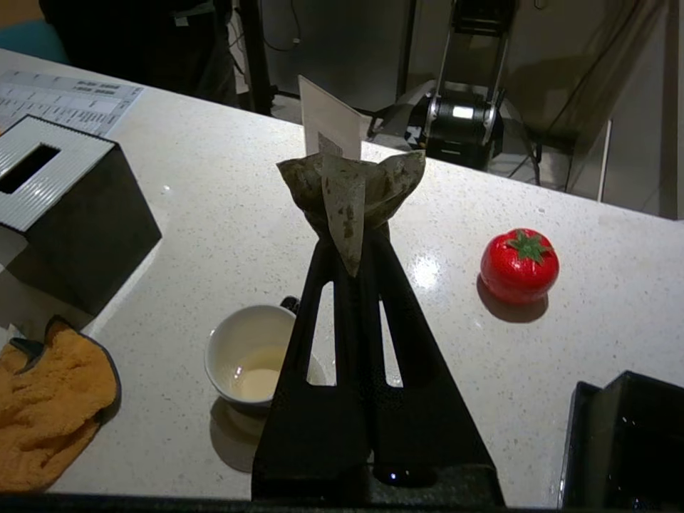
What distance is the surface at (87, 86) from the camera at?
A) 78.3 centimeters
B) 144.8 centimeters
A)
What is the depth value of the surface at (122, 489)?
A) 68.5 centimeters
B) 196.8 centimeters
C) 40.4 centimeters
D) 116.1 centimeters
C)
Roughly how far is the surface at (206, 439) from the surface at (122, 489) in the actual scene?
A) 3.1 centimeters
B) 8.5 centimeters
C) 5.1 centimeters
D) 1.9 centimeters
B)
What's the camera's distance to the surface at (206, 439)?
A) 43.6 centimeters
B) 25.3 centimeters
A)
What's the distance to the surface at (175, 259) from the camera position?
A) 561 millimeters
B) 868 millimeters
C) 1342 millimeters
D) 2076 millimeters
A)
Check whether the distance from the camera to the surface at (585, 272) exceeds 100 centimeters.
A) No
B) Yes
A)
